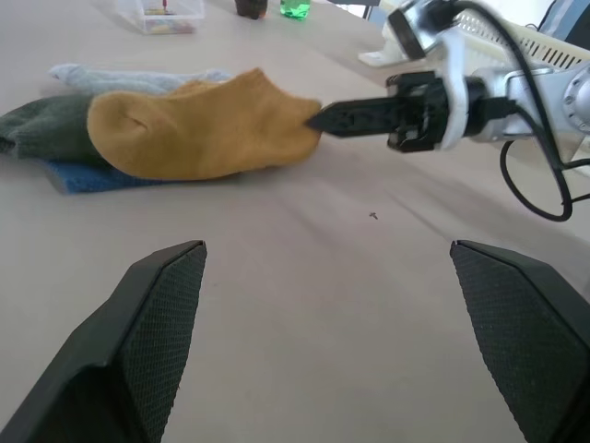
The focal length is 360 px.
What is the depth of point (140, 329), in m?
0.063
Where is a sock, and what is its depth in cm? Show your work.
Pixel: (204, 131)
Edges: (95, 146), (318, 110)
Span in the image = √((318 - 95)² + (146 - 110)²) = 226 px
Actual span ≈ 16.5 cm
Depth = focal length · actual span / span in the image = 360 · 16.5 / 226 = 26.3 cm
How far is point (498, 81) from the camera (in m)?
0.268
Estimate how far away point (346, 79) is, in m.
0.528
